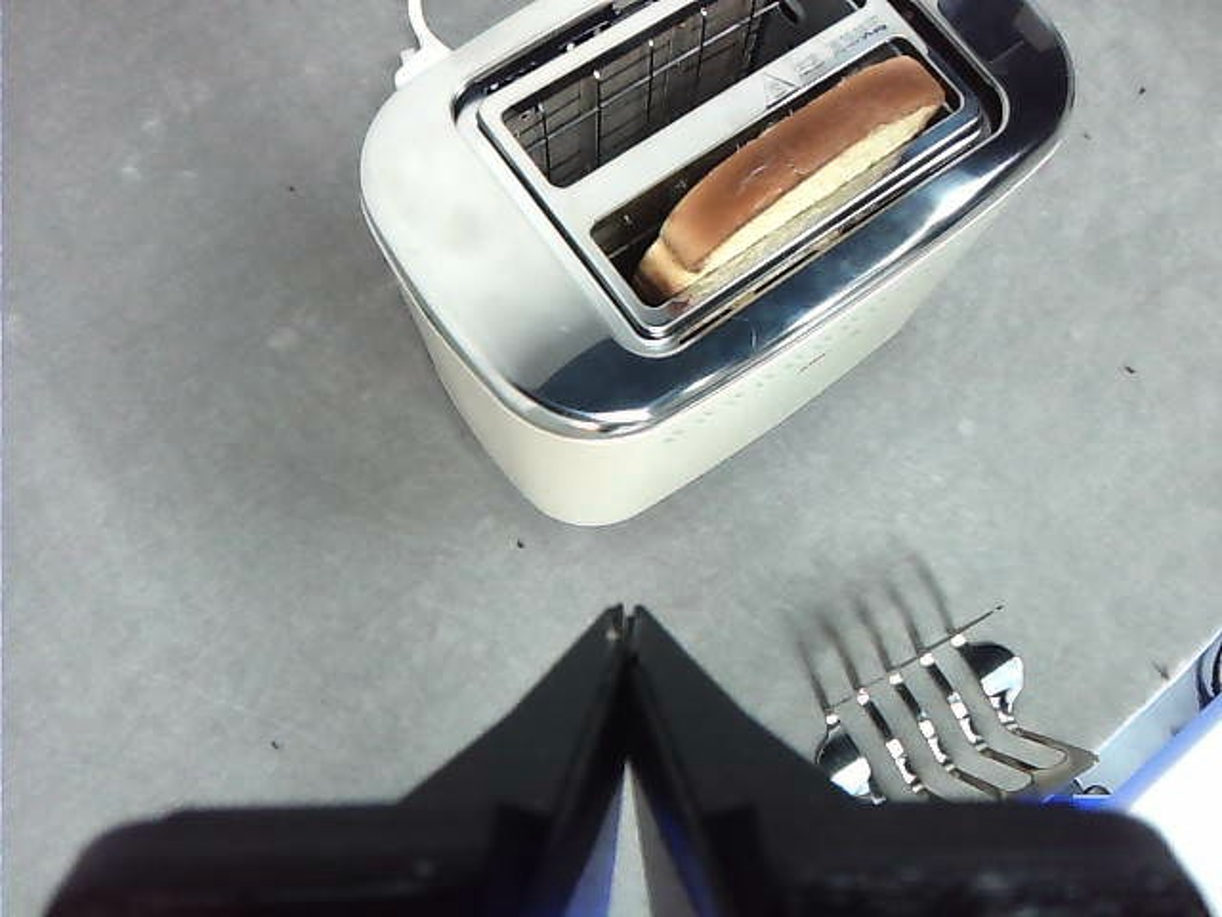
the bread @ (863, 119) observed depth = 26.4 centimetres
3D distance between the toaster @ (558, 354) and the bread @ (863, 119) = 11.7 centimetres
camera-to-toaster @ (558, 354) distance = 27.5 centimetres
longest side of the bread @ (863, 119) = 10.9 centimetres
